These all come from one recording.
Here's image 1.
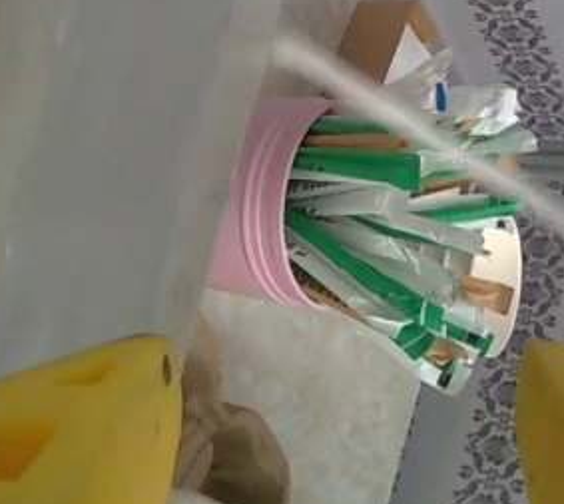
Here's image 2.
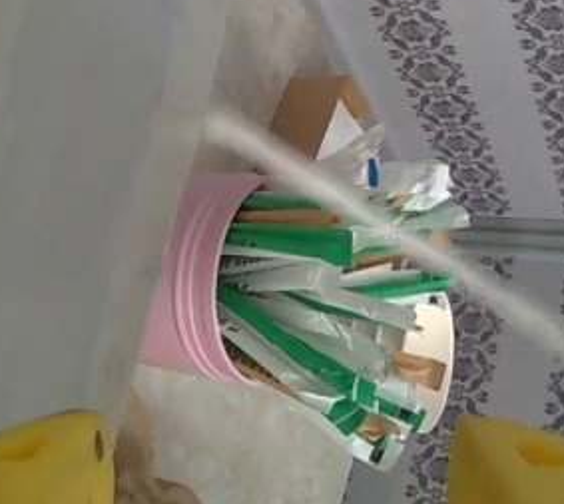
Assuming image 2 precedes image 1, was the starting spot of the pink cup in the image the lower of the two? yes
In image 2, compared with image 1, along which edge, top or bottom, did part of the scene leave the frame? bottom
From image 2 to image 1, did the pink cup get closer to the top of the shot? yes
